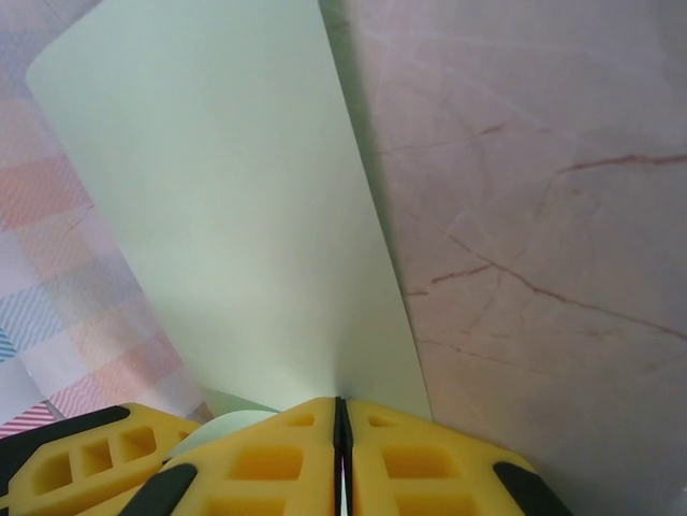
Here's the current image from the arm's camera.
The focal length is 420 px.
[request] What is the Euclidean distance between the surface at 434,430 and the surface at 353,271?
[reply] 31 millimetres.
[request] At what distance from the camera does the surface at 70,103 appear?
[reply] 106 millimetres.
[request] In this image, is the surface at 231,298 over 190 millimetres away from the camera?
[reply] No.
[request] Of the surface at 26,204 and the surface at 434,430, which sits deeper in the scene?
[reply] The surface at 26,204.
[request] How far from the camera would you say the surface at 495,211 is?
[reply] 52 millimetres.
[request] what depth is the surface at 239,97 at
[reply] 71 millimetres.
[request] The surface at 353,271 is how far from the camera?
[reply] 73 millimetres.
